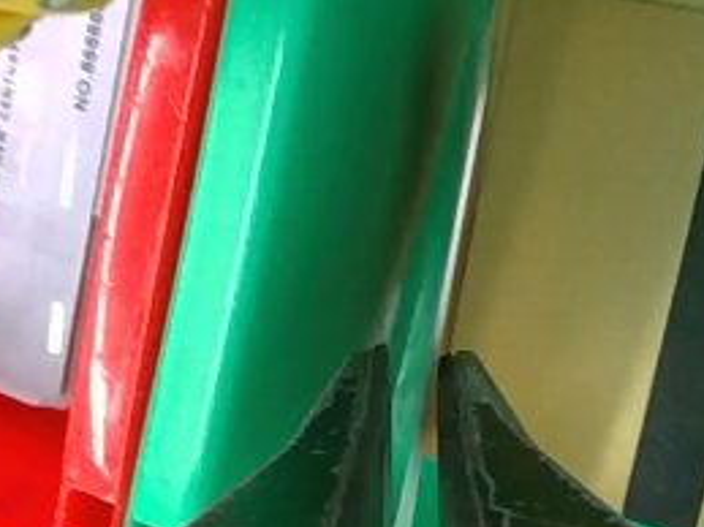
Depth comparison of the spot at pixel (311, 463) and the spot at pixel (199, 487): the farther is the spot at pixel (199, 487).
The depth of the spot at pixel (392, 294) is 18.6 cm.
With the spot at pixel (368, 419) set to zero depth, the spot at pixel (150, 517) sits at 3.3 cm.
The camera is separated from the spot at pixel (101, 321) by 15.0 cm.
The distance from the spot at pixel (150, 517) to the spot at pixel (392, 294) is 5.4 cm.
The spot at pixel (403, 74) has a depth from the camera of 16.4 cm.
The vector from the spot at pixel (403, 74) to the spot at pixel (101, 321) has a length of 5.3 cm.
